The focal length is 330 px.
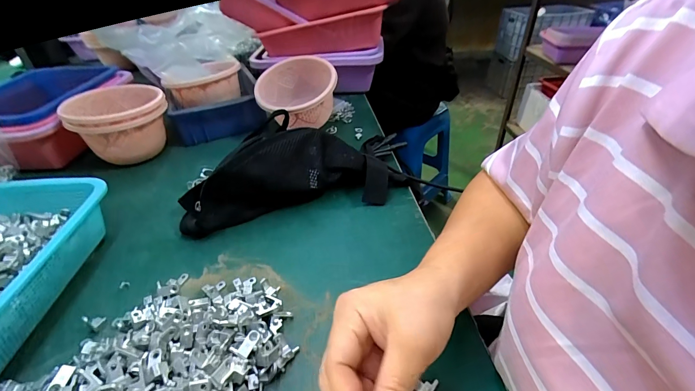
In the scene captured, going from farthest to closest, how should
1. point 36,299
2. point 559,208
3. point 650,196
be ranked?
point 36,299, point 559,208, point 650,196

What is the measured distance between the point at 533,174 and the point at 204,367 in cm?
30.4

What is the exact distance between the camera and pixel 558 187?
217 millimetres

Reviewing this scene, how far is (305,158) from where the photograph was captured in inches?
17.11

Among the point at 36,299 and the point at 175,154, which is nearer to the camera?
the point at 36,299

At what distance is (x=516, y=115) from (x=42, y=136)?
5.182ft

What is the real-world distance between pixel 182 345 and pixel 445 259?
24.0cm

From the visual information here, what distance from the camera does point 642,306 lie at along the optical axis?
5.97 inches

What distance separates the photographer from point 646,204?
16.0 centimetres

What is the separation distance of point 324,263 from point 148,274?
0.208 metres

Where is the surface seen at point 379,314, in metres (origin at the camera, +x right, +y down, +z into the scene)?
(0.020, 0.074, 0.203)

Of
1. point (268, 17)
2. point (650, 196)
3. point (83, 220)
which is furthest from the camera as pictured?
point (268, 17)

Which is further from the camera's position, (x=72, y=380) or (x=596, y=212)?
(x=72, y=380)

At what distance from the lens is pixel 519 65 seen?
52.19 inches

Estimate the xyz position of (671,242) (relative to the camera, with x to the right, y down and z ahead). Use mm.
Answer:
(142, 21, 144)

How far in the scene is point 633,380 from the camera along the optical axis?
163 millimetres

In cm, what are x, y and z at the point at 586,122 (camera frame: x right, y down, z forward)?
(14.9, -4.5, 20.4)

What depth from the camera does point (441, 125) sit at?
117.3 cm

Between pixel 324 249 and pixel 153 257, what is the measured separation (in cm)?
21.3

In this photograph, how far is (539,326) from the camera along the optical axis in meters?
0.203

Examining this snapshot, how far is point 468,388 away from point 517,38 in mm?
1839

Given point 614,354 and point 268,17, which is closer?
point 614,354

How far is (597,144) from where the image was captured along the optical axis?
0.631ft
